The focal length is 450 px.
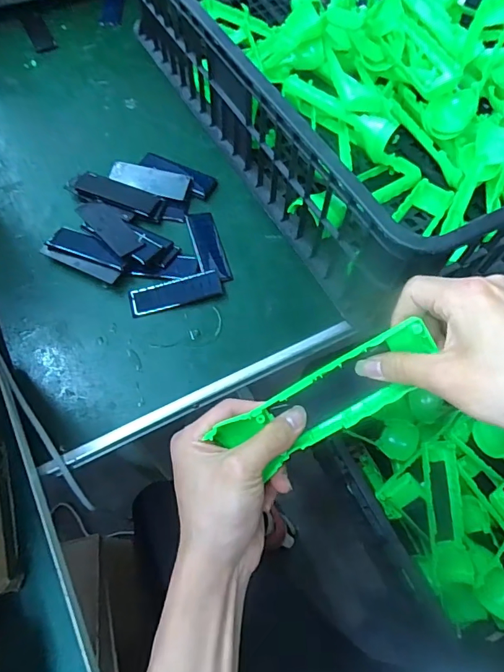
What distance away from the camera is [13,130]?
22.19 inches

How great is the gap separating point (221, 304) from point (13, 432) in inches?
8.44

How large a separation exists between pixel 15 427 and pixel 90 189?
0.903ft

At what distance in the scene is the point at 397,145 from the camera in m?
0.552

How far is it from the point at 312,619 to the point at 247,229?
1.473ft

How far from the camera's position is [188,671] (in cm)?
25.2

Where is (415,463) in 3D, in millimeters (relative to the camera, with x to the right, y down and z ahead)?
(205, 160, 562)

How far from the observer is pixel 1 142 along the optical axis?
0.558m

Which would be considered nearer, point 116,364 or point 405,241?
point 405,241

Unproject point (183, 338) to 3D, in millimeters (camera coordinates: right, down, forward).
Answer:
(-66, 3, 432)

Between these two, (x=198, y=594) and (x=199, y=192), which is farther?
(x=199, y=192)

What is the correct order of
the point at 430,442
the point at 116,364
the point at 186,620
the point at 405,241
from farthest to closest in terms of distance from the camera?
1. the point at 430,442
2. the point at 116,364
3. the point at 405,241
4. the point at 186,620

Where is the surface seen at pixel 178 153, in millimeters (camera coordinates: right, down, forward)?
(-90, -224, 546)

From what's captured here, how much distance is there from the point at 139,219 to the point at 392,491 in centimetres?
44.1

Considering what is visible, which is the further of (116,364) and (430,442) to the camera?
(430,442)

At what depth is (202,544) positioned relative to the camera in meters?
0.272

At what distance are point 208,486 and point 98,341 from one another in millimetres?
212

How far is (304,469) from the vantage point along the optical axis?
1.067 metres

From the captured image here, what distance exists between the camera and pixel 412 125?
0.540 m

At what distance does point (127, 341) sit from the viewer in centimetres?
42.9

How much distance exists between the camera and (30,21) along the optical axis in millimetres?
676

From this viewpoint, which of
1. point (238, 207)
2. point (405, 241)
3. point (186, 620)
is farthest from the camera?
point (238, 207)

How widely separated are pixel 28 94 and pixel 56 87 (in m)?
0.038
